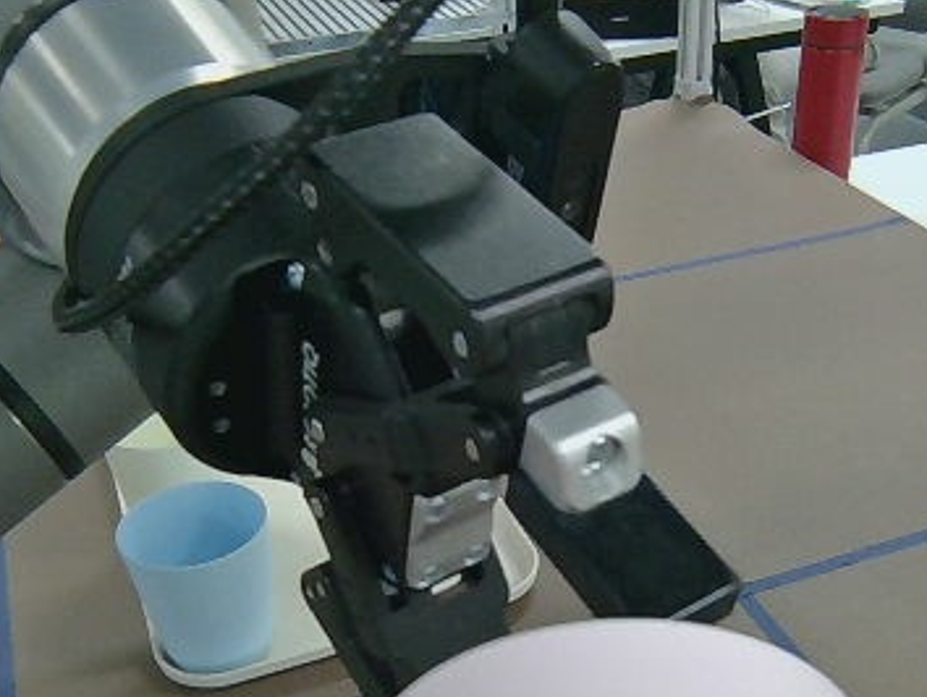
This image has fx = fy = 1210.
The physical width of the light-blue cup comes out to 7.0 centimeters.
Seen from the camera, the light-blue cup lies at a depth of 66.8 centimeters.
